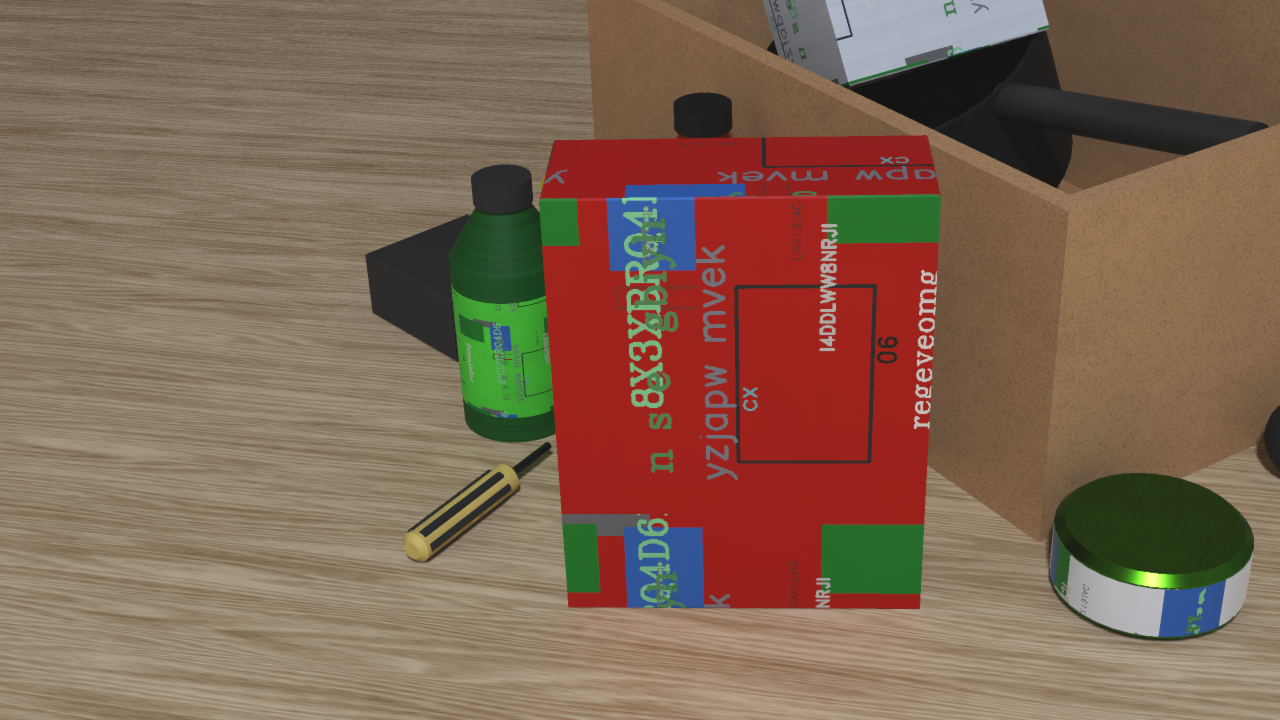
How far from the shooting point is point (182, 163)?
1.256 meters

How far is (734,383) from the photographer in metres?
0.736

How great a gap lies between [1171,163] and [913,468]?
180mm

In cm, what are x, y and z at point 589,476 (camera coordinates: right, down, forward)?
(-2.2, 5.0, 76.3)

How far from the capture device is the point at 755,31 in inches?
43.74

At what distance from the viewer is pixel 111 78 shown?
1.410m

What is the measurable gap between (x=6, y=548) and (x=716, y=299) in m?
0.382

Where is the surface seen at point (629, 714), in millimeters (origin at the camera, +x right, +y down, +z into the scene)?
(-4, 147, 737)

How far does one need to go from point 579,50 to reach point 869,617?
2.458 ft

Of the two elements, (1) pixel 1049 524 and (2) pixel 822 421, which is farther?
(1) pixel 1049 524

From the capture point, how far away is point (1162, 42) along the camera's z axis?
1.059 m

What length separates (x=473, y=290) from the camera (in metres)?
0.883

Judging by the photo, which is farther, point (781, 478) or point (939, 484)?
point (939, 484)

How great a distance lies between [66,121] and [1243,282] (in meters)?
0.883

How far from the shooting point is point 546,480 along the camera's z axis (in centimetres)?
89.0

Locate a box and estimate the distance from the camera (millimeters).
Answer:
[742, 368], 732 millimeters

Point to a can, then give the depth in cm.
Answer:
(1151, 556), 75.9 cm

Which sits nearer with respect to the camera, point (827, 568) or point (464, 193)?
point (827, 568)

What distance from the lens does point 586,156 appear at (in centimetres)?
73.4
